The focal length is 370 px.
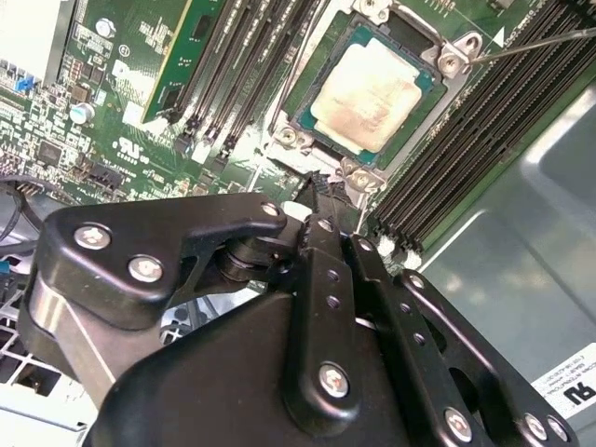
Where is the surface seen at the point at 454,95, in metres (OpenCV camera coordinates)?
(0.079, -0.063, 0.182)

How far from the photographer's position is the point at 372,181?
0.205 meters

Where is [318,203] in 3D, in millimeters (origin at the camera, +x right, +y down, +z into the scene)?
(9, -7, 145)

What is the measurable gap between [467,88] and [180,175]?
158mm

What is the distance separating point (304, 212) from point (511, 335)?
105 mm

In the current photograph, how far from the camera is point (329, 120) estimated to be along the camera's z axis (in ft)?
0.598

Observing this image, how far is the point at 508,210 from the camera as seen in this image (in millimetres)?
191

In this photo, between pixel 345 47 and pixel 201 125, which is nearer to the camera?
pixel 345 47

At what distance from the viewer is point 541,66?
0.570ft

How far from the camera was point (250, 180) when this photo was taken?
0.209 metres

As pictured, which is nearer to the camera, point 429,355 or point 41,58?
point 429,355

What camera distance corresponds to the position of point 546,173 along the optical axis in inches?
7.24

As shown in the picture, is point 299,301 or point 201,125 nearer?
point 299,301

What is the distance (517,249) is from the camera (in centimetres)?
17.6

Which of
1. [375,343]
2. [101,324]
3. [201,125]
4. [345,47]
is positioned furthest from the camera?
[201,125]

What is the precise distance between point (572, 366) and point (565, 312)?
21 mm

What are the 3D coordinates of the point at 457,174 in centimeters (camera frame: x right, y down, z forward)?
(8.9, -2.6, 20.2)

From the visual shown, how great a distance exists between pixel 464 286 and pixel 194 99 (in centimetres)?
17.0

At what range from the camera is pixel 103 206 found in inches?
3.05

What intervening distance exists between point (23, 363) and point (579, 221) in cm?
28.7

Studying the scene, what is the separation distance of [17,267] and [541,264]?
0.302 meters

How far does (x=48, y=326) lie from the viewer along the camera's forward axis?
7.0 cm

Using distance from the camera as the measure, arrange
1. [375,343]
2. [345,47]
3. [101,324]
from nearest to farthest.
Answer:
[101,324] → [375,343] → [345,47]
